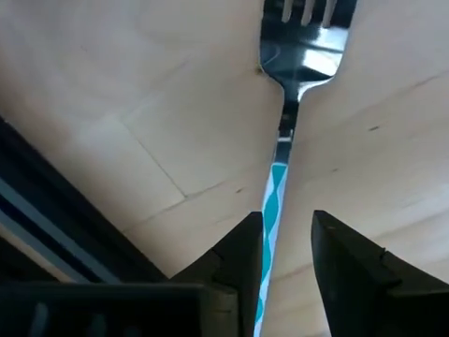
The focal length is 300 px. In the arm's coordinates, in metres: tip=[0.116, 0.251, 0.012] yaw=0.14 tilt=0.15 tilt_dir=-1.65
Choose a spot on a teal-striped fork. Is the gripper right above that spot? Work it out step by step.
Teal-striped fork: at (284, 140)
Where the gripper would land: (282, 189)
Offset right in the picture ≈ 0.000 m
Offset up in the picture ≈ 0.021 m
Picture right, in the arm's axes = (cos(yaw), sin(yaw)) = (cos(0.14), sin(0.14)) = (0.990, 0.140)
Picture up, in the arm's axes = (-sin(yaw), cos(yaw)) = (-0.140, 0.990)
Move = offset right × picture right + offset up × picture up = 0.000 × (0.990, 0.140) + 0.021 × (-0.140, 0.990) = (-0.003, 0.021) m
Goal = tip + move = (0.116, 0.251) + (-0.003, 0.021) = (0.113, 0.272) m
Distance to move = √((-0.003)² + 0.021²) = 0.021 m
Lined up (within 0.02 m)? 0.021 ≥ 0.02, so no
